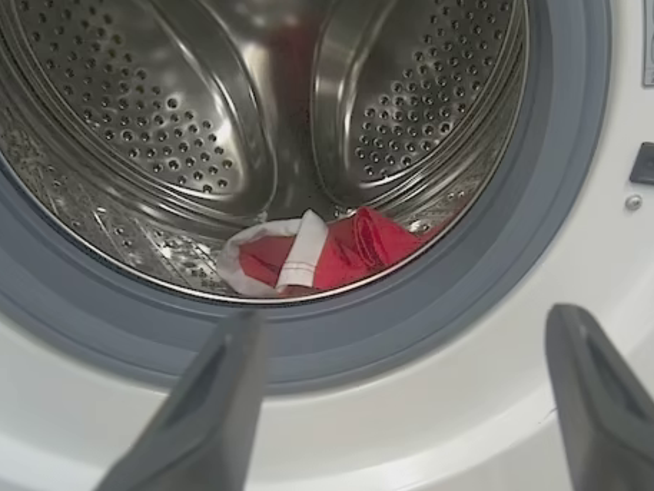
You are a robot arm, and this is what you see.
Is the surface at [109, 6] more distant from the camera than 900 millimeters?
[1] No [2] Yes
1
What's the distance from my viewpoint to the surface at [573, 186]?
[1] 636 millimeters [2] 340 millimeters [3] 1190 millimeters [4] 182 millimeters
2
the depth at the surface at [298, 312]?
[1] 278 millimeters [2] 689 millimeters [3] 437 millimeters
3
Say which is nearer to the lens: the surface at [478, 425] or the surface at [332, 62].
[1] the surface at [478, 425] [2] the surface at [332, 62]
1
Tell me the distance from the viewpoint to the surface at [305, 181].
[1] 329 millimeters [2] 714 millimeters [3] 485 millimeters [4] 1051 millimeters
2
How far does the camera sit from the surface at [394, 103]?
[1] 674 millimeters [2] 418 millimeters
1
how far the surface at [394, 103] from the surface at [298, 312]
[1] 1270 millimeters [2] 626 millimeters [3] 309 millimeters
3
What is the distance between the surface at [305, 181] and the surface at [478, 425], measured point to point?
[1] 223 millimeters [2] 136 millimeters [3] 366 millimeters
3
